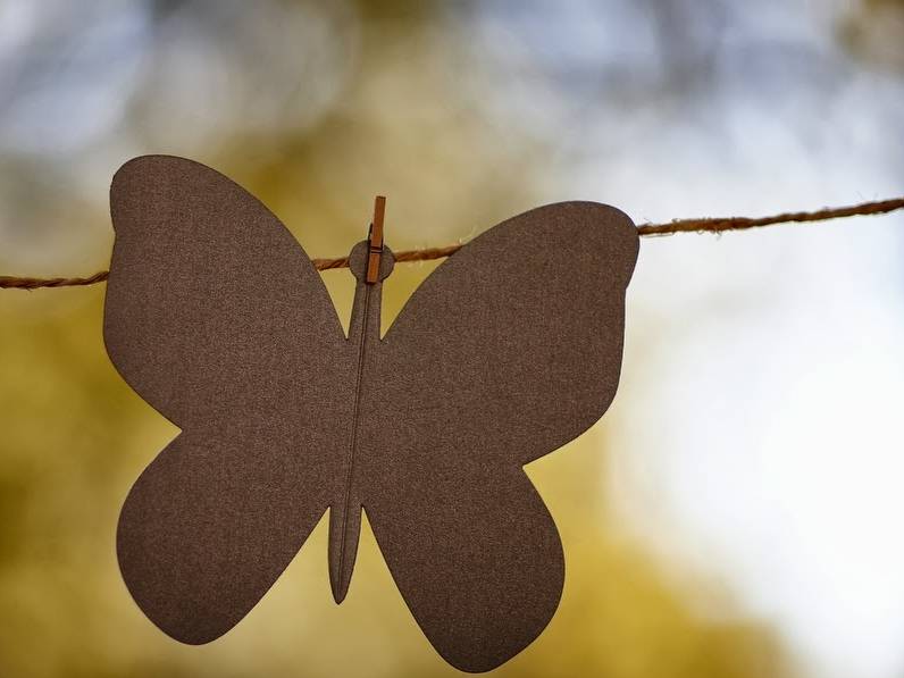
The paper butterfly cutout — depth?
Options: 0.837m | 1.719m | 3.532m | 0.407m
0.407m
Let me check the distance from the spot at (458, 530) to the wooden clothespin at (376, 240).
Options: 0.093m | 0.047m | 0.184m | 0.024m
0.093m
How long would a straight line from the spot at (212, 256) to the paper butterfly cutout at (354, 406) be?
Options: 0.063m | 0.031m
0.063m
